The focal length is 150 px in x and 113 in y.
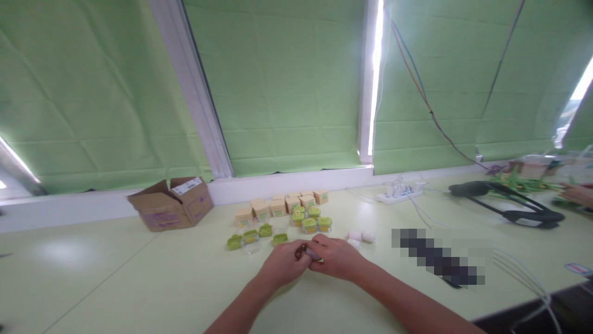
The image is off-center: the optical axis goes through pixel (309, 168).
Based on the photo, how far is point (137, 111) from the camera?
2.213ft

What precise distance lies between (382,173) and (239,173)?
0.772m

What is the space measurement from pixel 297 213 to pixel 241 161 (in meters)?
0.497

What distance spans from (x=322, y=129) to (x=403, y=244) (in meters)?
0.719

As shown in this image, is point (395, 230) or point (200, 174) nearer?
point (395, 230)

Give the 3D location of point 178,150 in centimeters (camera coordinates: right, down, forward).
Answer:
(-64.2, -12.0, 73.9)

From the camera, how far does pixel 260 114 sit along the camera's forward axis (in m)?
0.746

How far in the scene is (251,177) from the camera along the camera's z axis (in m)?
0.776

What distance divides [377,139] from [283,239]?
0.731 meters

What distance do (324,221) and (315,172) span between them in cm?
37.7

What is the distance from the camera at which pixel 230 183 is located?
752mm

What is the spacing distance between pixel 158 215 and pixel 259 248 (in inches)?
16.02

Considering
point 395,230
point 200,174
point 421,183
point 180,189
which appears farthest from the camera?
point 200,174

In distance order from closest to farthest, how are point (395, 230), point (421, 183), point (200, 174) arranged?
point (395, 230) < point (421, 183) < point (200, 174)

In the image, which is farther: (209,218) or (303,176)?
(303,176)

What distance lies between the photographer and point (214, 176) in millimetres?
755

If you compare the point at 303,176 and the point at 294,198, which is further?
the point at 303,176

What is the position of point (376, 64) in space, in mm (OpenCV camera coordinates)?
(310, -640, 698)

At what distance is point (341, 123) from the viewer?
32.08 inches

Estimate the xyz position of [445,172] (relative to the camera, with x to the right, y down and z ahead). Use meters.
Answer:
(0.763, 0.027, 0.847)

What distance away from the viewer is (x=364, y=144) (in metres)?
0.863

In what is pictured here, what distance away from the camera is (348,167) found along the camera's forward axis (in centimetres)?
83.6

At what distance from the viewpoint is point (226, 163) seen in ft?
2.443
